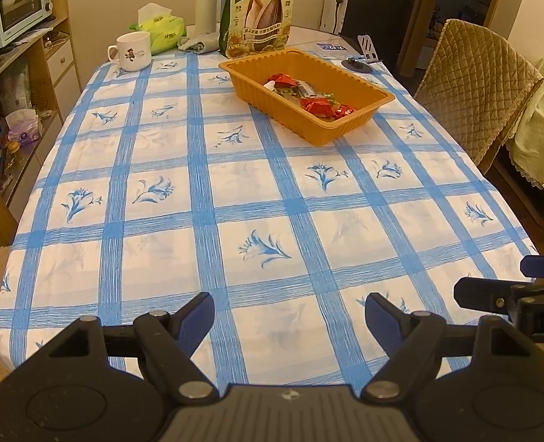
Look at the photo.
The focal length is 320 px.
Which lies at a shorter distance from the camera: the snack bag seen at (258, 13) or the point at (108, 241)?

the point at (108, 241)

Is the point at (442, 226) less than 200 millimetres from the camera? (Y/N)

N

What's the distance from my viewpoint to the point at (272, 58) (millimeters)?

The point at (272, 58) sits about 616 millimetres away.

